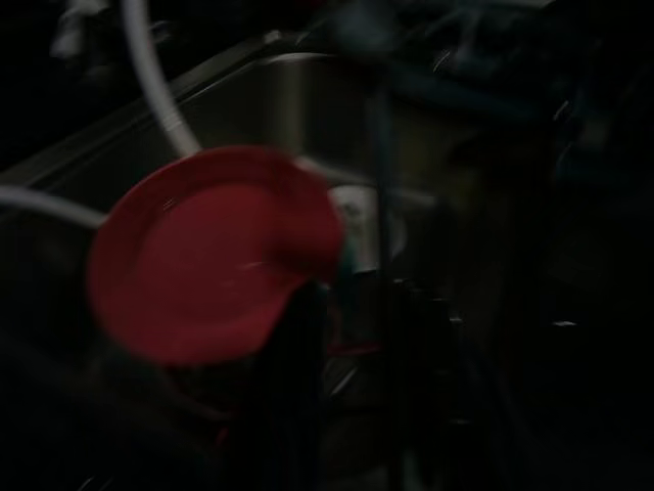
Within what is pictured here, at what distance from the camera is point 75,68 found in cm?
38.7

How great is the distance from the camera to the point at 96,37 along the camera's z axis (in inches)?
14.58

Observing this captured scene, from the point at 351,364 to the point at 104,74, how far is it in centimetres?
35.9

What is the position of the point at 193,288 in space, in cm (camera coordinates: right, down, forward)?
(-11.3, 3.5, 33.0)

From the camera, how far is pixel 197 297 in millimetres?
333

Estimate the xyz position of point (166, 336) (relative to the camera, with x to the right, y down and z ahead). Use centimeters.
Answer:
(-13.1, 7.1, 32.1)

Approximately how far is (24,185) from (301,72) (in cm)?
34.9

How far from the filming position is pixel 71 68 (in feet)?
1.272

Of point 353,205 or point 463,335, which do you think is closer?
point 463,335

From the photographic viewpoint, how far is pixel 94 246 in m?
0.268

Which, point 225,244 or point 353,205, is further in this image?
point 353,205

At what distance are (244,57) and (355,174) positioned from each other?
0.209 metres

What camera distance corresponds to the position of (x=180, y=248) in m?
0.318

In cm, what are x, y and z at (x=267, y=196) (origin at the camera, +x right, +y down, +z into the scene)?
(-5.3, -3.8, 32.8)

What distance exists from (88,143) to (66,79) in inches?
3.04

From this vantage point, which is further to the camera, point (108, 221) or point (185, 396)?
point (185, 396)

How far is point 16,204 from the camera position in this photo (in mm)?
292

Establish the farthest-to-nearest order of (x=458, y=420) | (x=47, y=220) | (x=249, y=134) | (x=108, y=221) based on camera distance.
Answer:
1. (x=249, y=134)
2. (x=47, y=220)
3. (x=108, y=221)
4. (x=458, y=420)

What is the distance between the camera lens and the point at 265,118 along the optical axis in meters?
0.541

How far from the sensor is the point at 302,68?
1.771ft

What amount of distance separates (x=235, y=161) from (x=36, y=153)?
0.170 meters

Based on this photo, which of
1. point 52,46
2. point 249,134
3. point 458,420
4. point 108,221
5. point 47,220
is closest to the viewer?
point 458,420
